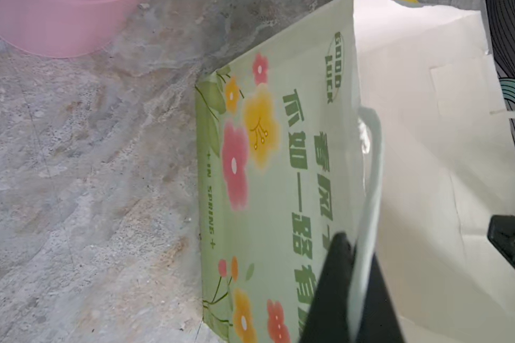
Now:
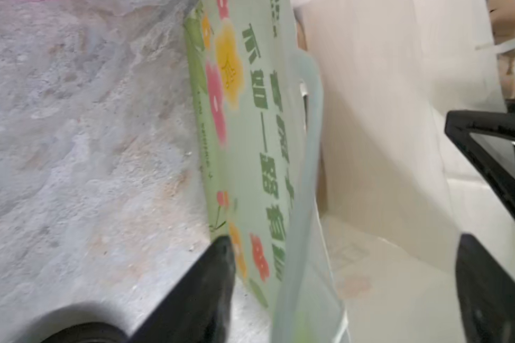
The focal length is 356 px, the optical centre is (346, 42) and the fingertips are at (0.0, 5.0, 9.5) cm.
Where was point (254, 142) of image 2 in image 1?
[285, 203]
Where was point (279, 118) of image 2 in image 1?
[322, 177]
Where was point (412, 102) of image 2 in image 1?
[427, 162]
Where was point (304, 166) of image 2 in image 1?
[359, 217]
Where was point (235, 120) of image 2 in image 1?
[261, 181]
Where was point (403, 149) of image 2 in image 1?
[415, 207]
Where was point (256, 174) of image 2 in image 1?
[284, 234]
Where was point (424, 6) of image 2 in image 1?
[441, 76]
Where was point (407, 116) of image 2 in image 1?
[421, 175]
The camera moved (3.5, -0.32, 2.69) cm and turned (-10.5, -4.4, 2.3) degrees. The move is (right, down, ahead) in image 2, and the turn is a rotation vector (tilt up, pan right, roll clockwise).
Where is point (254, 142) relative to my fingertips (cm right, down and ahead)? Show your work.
Match in image 1: (285, 203)
Lens distortion: small
Without the rotation = (285, 203) rotated by (10.5, 4.4, -2.3) degrees = (321, 130)
Parallax in x = 321 - 254 = 67 px
Pixels from centre = 321 - 346 = -25 px
Depth = (focal length · move right - pixels from centre · move ahead) / parallax = (356 · 3.5 - (-25) · 2.69) / 67 = (1246 - (-67.25)) / 67 = 1313.25 / 67 = 19.6 cm
Right of the camera ≈ -5.1 cm
Down from the camera ≈ 5.2 cm
From the fingertips = (right, down, depth) - fingertips = (-5.1, 5.2, 19.6) - (0.0, 5.0, 9.5) = (-5.1, 0.2, 10.1) cm
Between the fingers? no
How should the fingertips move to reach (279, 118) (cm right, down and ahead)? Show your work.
Match in image 1: (322, 177)
Lens distortion: small
Without the rotation = (322, 177) rotated by (10.5, 4.4, -2.3) degrees = (354, 107)
Parallax in x = 354 - 279 = 75 px
Pixels from centre = 354 - 346 = 8 px
Depth = (focal length · move right - pixels from centre · move ahead) / parallax = (356 · 3.5 - 8 · 2.69) / 75 = (1246 - 21.52) / 75 = 1224.48 / 75 = 16.3 cm
Right of the camera ≈ -3.1 cm
Down from the camera ≈ 3.3 cm
From the fingertips = (right, down, depth) - fingertips = (-3.1, 3.3, 16.3) - (0.0, 5.0, 9.5) = (-3.1, -1.7, 6.8) cm
Between the fingers? no
